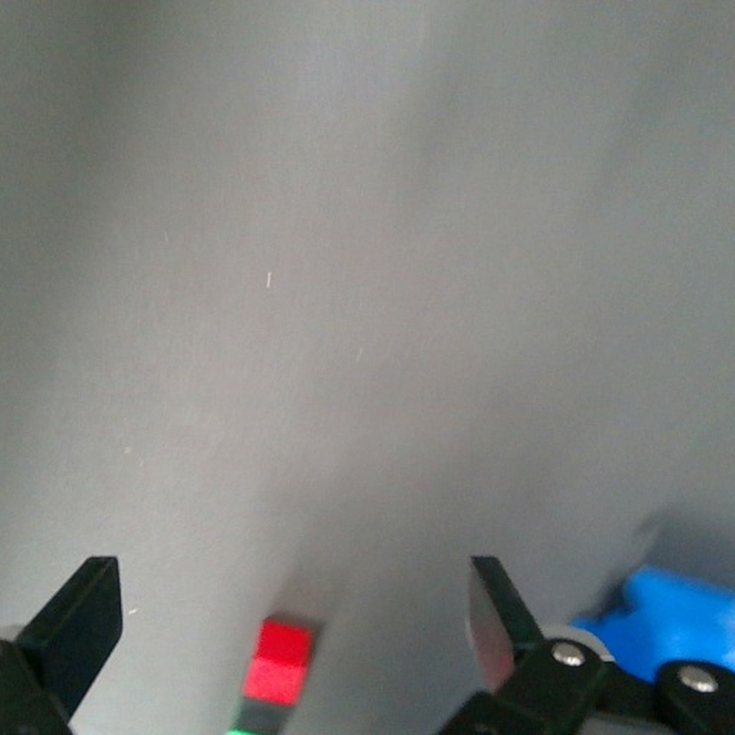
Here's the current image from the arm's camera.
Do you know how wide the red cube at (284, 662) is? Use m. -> roughly 0.037 meters
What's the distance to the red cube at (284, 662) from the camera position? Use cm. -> roughly 39.2 centimeters
